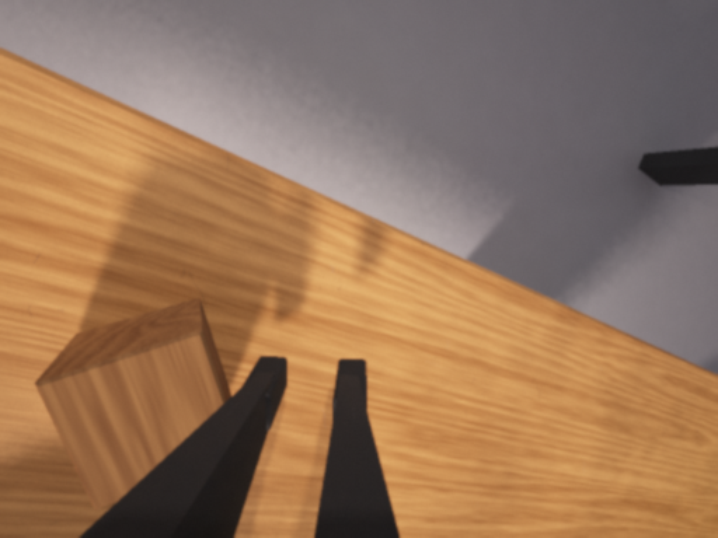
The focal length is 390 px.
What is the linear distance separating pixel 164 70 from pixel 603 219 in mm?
1461

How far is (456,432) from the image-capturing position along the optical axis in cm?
19.0

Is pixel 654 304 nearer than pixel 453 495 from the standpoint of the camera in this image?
No

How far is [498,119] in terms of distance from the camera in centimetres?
117.9

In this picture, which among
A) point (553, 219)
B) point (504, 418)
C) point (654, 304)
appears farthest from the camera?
point (654, 304)

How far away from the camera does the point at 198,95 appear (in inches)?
33.94

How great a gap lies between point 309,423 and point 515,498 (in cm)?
13.7

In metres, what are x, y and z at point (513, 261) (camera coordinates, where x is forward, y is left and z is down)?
(1.299, -0.516, -0.026)

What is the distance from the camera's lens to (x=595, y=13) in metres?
1.252

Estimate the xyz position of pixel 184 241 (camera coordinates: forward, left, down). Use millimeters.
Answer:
(129, 58, -9)

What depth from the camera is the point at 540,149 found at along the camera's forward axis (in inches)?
49.63

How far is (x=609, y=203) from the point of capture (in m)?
1.429

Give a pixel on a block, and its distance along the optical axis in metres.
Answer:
[132, 394], 0.096 metres

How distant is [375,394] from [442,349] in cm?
3.7

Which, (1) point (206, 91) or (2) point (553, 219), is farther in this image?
(2) point (553, 219)

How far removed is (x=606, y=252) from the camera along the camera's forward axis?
57.81 inches

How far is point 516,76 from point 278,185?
1.281 meters

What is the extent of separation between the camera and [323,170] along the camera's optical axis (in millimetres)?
998
